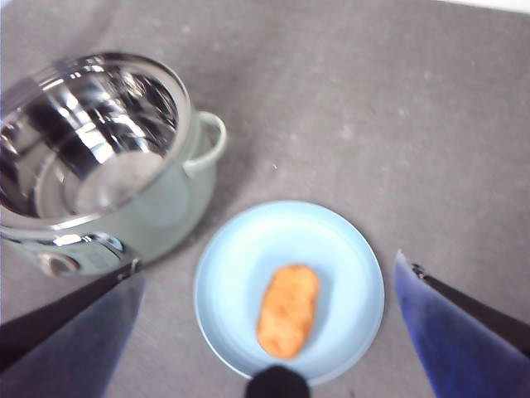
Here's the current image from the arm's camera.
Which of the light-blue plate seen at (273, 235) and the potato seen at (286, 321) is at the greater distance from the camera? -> light-blue plate
